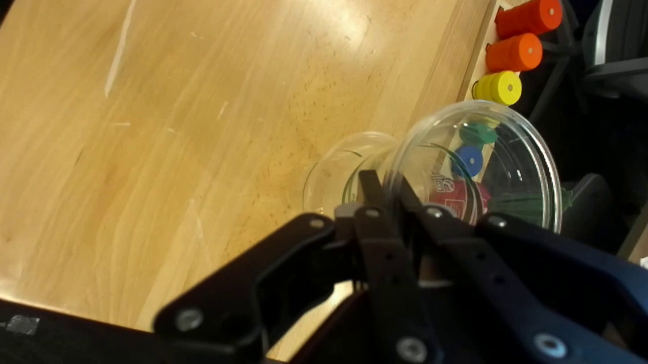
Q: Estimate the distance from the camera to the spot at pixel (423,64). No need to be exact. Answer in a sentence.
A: The distance from the camera to the spot at pixel (423,64) is 0.41 metres.
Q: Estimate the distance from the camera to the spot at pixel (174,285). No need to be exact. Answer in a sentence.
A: The distance from the camera to the spot at pixel (174,285) is 0.31 metres.
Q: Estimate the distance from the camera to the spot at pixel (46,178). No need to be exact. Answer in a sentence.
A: The distance from the camera to the spot at pixel (46,178) is 0.28 metres.
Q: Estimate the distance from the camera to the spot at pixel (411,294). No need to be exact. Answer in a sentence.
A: The distance from the camera to the spot at pixel (411,294) is 0.08 metres.
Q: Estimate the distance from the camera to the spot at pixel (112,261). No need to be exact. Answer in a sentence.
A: The distance from the camera to the spot at pixel (112,261) is 0.30 metres.
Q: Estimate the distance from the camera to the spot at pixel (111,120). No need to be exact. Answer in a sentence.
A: The distance from the camera to the spot at pixel (111,120) is 0.30 metres.
